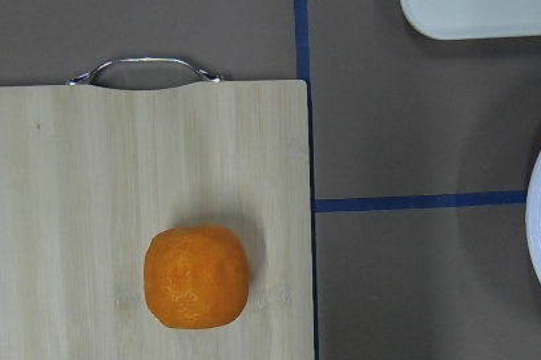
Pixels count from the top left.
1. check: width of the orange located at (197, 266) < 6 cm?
no
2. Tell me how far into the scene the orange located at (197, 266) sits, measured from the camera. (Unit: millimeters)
414 mm
